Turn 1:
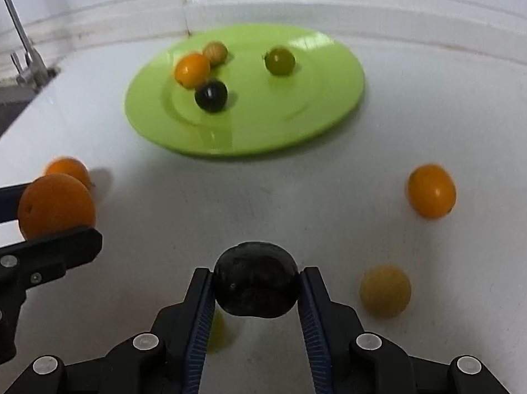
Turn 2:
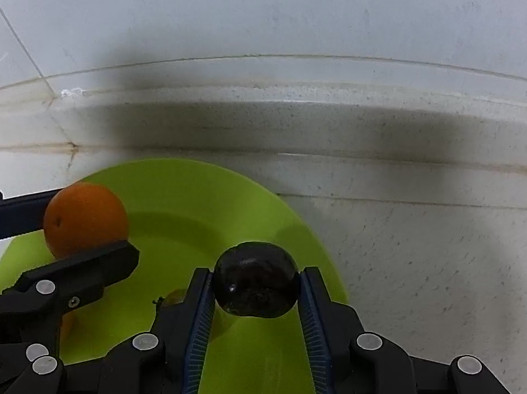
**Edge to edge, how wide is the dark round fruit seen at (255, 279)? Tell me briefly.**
Approximately 3 cm.

